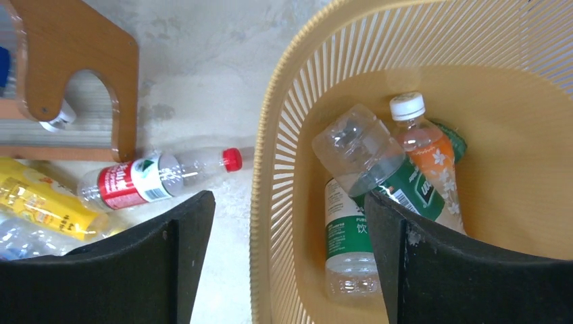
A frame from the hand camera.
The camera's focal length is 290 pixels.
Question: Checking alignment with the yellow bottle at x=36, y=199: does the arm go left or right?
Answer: Confirmed: left.

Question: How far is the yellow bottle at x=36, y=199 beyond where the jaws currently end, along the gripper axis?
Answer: 13.1 centimeters ahead.

